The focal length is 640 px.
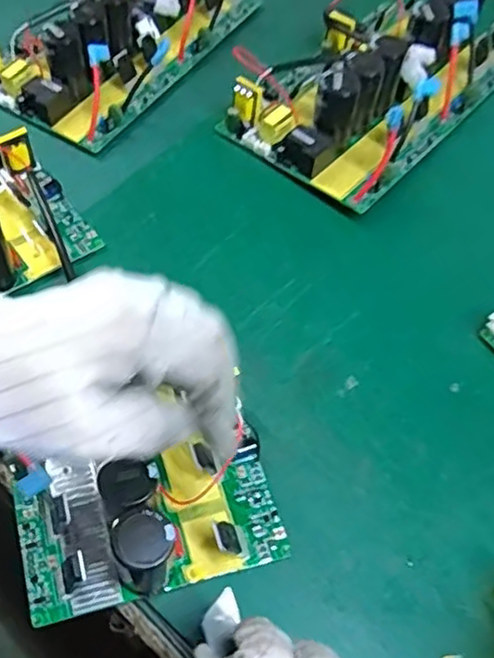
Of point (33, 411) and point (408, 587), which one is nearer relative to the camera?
point (33, 411)

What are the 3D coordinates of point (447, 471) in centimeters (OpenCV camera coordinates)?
(11.6, 8.3, 37.4)

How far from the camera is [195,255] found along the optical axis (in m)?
0.450

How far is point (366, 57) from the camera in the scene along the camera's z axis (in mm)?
486

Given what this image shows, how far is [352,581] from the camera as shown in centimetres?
33.5

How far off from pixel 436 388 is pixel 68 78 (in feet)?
1.204

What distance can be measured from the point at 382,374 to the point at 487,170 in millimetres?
209

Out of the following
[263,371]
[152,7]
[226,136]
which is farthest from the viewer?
[152,7]

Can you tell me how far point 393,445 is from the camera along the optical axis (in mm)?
380

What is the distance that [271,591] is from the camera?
325mm

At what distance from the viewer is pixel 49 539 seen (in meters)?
0.323

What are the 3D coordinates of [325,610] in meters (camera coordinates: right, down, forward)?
(0.041, 0.146, 0.325)

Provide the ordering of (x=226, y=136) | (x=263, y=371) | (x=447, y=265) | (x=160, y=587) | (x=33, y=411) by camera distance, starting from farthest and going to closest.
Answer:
(x=226, y=136), (x=447, y=265), (x=263, y=371), (x=160, y=587), (x=33, y=411)

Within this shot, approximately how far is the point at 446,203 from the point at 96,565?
359mm

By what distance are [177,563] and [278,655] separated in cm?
9.5

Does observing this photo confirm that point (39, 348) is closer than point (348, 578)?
Yes

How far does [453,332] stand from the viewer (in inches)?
16.95

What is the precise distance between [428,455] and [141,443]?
0.680 feet

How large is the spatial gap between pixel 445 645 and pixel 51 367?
0.807ft

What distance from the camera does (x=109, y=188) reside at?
1.577 feet

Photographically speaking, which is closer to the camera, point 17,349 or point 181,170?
point 17,349

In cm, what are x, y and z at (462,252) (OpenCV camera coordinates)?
(15.1, -5.2, 47.0)

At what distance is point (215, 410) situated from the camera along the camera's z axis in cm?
25.9
